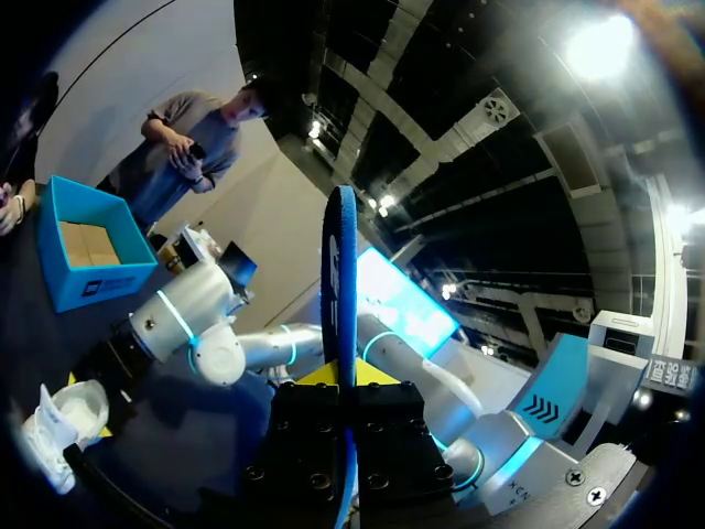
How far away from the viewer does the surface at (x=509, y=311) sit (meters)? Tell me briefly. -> Approximately 5.76 meters.
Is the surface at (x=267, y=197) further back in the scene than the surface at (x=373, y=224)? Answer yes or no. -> No.
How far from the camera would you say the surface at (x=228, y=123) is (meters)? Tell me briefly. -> Looks like 0.78 meters.
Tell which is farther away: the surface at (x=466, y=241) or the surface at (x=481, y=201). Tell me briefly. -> The surface at (x=466, y=241) is more distant.
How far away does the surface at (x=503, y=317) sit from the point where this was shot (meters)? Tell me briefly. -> Around 6.14 meters.
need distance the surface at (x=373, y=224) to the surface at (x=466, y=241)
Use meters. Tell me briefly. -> Estimated: 3.10 meters.
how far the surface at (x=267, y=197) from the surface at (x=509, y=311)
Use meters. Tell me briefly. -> Around 6.93 meters.
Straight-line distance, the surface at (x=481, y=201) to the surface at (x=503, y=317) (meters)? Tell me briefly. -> Around 4.03 meters, point to point.
